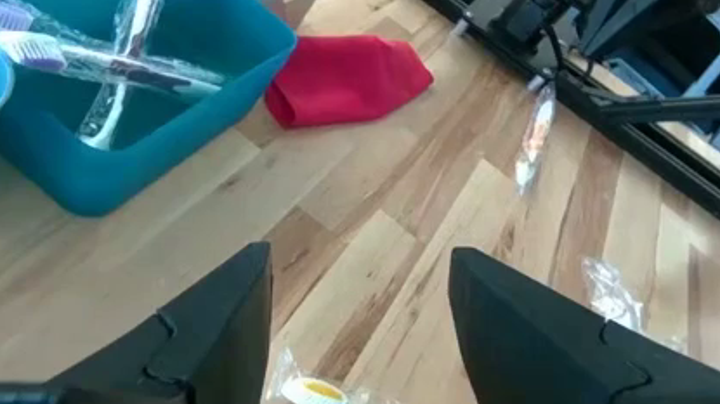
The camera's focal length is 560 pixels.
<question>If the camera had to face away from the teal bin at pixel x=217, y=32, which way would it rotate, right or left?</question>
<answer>right</answer>
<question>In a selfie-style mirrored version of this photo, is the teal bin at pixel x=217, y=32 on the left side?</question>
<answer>no</answer>
